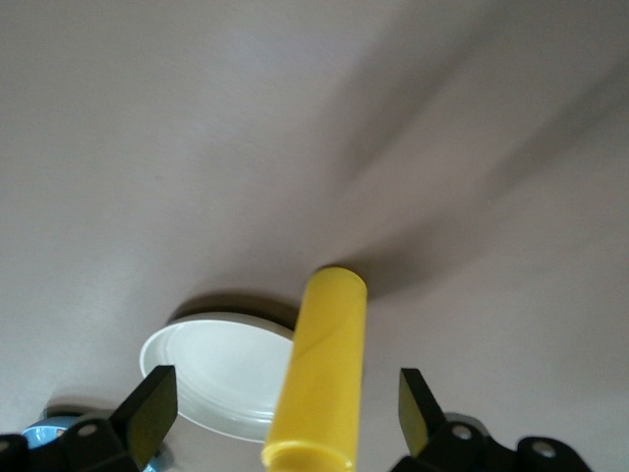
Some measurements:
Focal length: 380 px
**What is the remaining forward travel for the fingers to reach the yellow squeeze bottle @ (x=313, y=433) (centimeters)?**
1.5 cm

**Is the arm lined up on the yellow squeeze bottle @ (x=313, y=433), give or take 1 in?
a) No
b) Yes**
a

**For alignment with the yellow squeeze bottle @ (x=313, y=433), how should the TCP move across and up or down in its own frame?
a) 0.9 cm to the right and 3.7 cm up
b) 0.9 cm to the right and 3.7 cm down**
b

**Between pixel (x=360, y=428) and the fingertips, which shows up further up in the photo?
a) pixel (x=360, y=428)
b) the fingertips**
b

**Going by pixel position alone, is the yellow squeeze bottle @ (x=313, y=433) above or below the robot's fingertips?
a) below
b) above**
a

